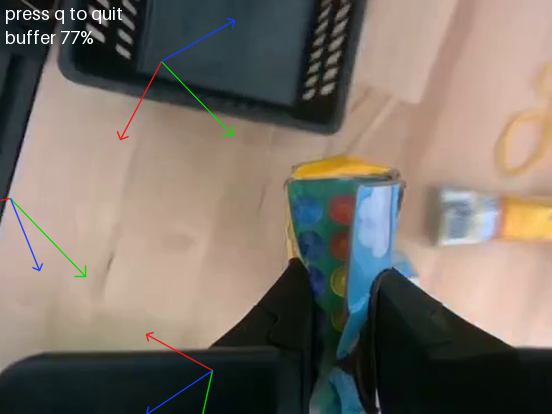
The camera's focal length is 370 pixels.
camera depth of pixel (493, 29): 21.7 cm
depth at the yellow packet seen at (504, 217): 20.8 cm
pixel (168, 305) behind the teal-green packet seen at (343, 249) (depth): 13.9 cm
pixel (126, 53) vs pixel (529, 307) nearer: pixel (126, 53)
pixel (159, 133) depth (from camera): 20.6 cm
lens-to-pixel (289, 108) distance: 20.8 cm
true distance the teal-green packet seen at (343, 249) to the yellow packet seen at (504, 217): 17.4 cm
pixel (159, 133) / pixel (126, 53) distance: 4.1 cm
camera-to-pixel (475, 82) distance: 22.1 cm
